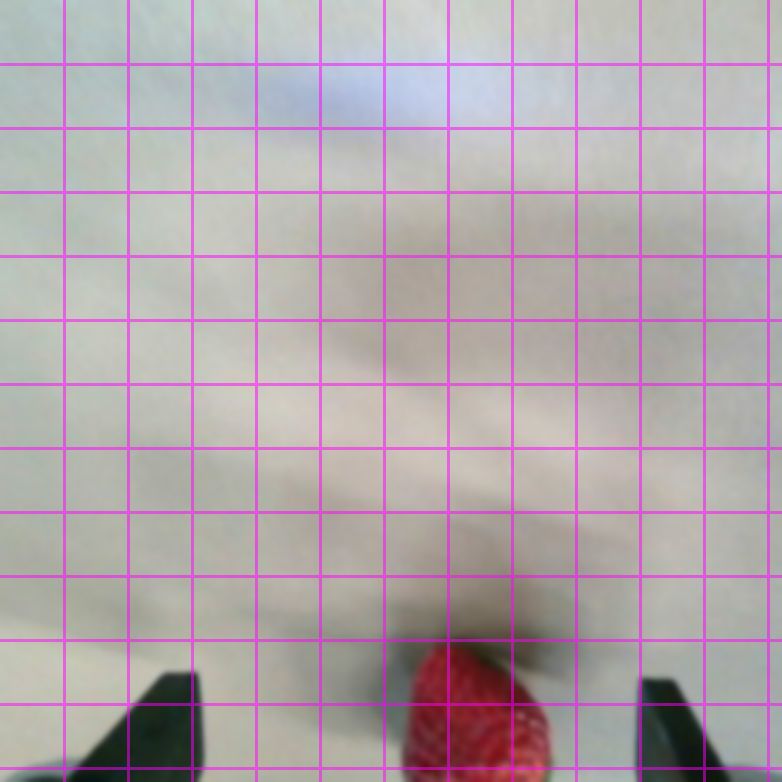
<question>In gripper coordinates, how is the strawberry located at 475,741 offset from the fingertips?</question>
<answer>Right by 1.1 cm / down by 0.1 cm / back by 1.9 cm</answer>
